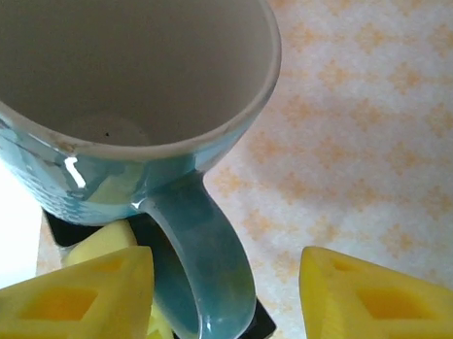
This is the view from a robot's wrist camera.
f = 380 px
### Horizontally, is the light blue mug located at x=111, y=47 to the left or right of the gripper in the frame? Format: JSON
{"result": "left"}

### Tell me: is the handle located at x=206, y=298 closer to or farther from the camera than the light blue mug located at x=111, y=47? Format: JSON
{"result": "closer"}

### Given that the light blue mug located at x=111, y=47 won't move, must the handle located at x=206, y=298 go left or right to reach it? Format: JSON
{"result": "left"}

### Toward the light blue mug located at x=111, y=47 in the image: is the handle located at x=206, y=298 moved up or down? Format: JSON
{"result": "up"}

